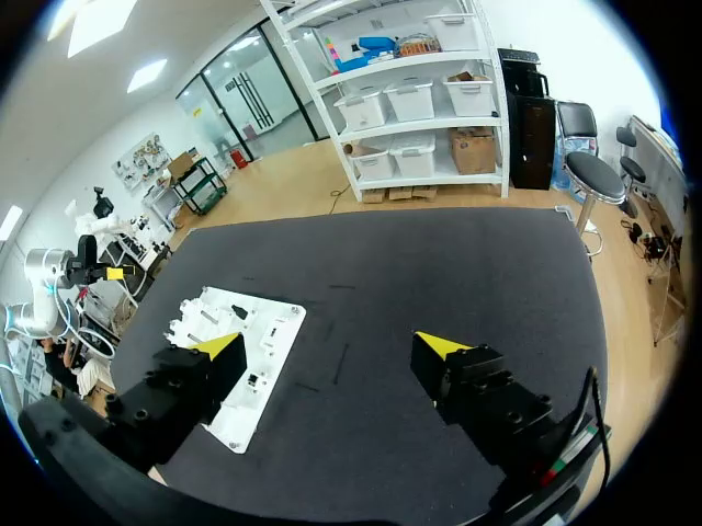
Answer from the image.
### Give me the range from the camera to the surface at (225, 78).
247.6 cm or so.

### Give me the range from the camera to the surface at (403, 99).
104.1 cm or so.

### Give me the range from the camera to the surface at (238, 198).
272.3 cm or so.

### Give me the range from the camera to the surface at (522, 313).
21.9 cm or so.

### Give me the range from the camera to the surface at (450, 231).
35.1 cm or so.

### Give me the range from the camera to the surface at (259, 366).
30.5 cm or so.

